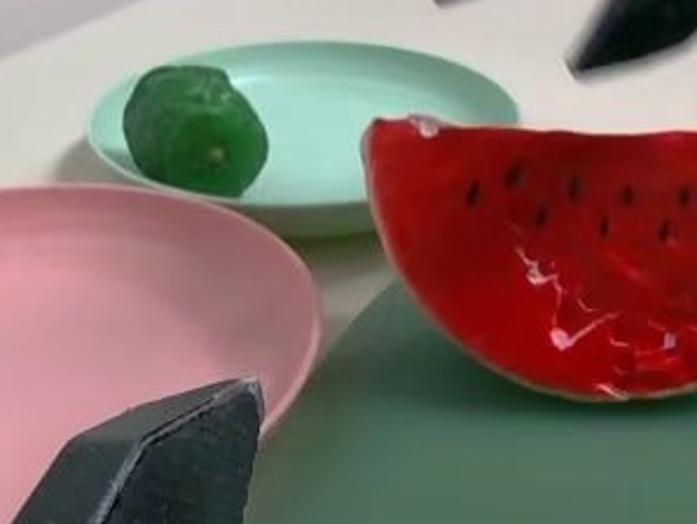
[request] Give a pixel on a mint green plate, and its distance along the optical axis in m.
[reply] (x=363, y=92), 0.513 metres
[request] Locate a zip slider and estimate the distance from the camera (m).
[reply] not in frame
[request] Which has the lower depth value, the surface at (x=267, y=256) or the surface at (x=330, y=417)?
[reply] surface at (x=330, y=417)
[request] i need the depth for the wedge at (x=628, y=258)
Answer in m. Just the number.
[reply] 0.265
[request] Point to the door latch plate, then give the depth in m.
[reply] not in view
